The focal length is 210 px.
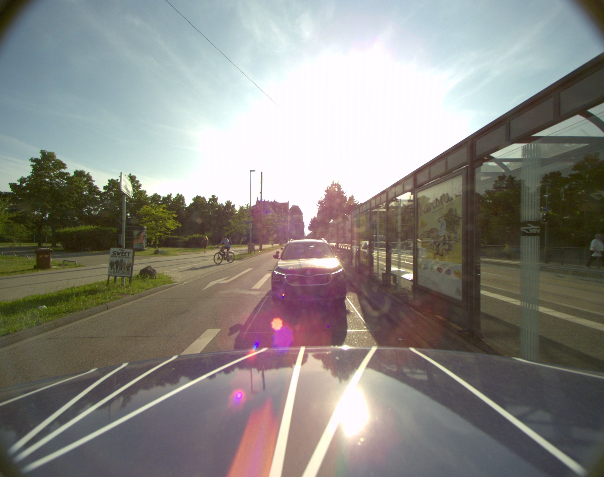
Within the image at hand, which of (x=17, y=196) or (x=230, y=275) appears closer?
(x=230, y=275)

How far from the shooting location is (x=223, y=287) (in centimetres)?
774

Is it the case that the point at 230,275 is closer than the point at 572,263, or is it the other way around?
the point at 230,275

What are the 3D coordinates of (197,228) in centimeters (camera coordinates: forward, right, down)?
(6054, -3013, -362)

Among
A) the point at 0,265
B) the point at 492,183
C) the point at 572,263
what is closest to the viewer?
the point at 492,183

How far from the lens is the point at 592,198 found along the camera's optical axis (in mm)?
17052

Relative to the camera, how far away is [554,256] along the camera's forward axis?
1184 cm

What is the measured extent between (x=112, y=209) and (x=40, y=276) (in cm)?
3818

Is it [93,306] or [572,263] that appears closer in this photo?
[93,306]

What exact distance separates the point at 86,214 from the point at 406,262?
47071mm

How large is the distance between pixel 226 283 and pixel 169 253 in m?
15.8

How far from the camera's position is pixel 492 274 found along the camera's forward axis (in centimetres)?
1041

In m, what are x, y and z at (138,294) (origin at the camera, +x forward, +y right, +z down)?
(6.37, -4.94, 1.60)

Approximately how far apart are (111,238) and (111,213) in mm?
17355

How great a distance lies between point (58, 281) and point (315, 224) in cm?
2908

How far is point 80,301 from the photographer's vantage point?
5.52 meters

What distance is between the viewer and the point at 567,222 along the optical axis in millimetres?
23804

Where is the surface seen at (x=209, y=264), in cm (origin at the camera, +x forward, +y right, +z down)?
(1362, -601, 153)

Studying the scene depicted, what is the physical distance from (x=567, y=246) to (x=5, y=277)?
3798cm

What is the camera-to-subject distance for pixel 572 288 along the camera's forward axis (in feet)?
24.6

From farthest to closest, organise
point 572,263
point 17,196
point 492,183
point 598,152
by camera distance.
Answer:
point 17,196 > point 572,263 > point 492,183 > point 598,152

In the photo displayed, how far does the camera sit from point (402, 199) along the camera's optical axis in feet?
14.5

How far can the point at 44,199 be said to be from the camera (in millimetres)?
28422
